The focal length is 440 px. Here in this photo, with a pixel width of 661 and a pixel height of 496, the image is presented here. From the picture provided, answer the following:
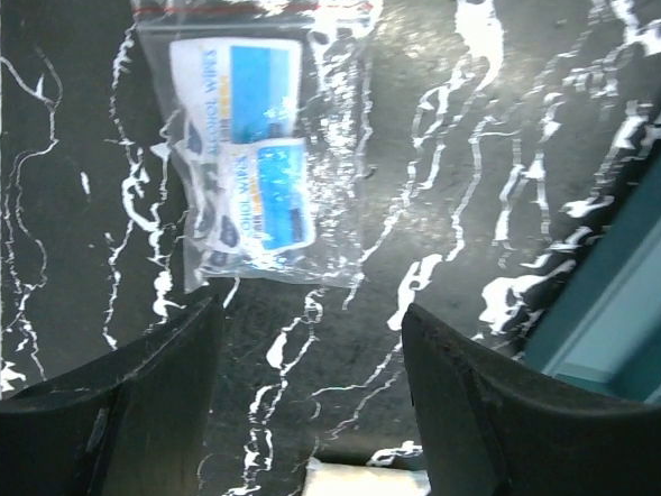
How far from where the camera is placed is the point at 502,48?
0.181 metres

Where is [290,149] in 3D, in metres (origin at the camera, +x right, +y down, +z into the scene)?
(-0.017, -0.042, 0.187)

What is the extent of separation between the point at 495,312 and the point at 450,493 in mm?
171

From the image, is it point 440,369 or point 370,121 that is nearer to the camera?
point 440,369

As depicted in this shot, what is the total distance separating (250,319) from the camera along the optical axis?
9.47 inches

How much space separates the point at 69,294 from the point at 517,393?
0.225 m

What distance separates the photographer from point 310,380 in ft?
0.876

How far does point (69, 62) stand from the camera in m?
0.170

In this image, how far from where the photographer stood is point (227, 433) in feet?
0.940

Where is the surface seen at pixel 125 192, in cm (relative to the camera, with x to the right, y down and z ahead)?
(-9.4, -2.5, 19.8)

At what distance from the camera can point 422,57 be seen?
18.0 centimetres

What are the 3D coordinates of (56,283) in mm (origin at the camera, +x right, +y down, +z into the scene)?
(-141, 18, 220)

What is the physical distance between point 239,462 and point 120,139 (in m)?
0.230

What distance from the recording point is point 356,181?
204 mm

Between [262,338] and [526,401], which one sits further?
[262,338]

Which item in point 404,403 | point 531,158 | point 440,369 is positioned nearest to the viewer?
point 440,369

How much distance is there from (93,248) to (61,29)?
0.319 feet

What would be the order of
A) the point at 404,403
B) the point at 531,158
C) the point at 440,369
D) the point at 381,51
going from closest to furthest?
the point at 440,369 < the point at 381,51 < the point at 531,158 < the point at 404,403

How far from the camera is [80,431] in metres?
0.059

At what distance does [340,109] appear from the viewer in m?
0.187

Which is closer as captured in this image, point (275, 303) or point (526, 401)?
point (526, 401)

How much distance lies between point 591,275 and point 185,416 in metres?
0.212

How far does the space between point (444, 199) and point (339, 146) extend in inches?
2.29
